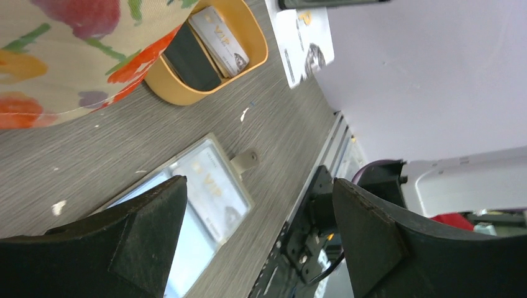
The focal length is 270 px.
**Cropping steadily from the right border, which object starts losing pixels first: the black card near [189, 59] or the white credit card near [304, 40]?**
the white credit card

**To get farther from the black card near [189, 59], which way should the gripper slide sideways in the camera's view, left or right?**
right

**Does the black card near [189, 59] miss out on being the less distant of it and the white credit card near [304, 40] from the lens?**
yes

